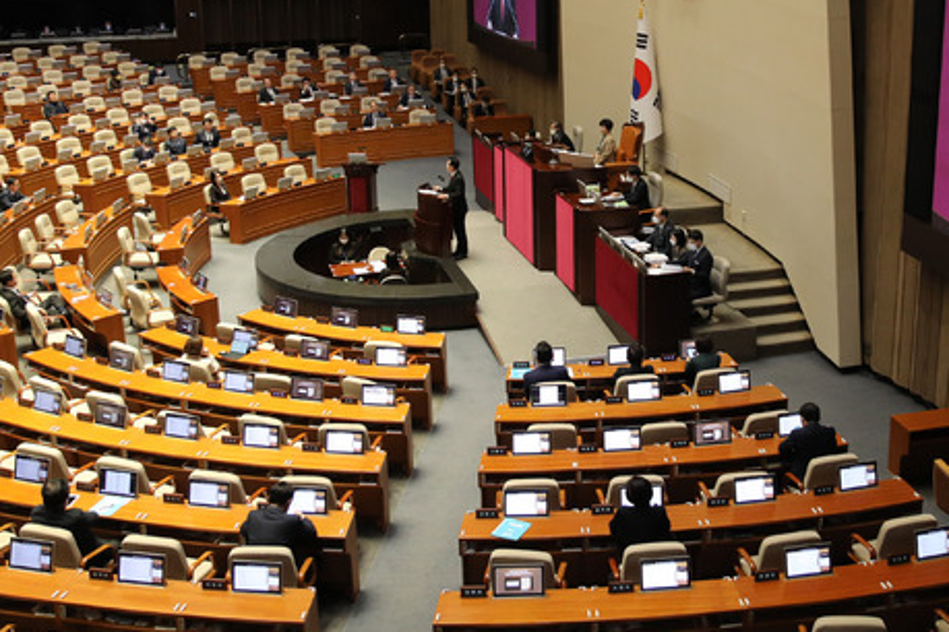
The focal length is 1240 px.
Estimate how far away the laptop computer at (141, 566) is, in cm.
752.0
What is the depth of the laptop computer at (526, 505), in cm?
847.7
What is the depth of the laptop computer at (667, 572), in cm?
738.7
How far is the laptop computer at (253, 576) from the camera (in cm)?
747.7
